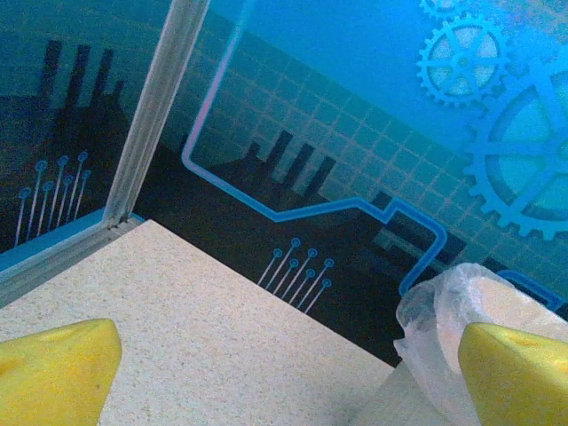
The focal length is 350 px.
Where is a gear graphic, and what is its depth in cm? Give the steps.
Position in the image: (464, 59)
Opposite edges: (434, 30), (493, 89)
Size in the image = sqrt((493 - 434)^2 + (89 - 30)^2) = 83 px
Physical size ≈ 12.2 cm
Depth = focal length * physical size / size in the image = 350 * 12.2 / 83 = 51.4 cm
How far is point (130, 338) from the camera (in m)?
0.465
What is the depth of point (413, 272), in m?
0.620
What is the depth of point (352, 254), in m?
0.634
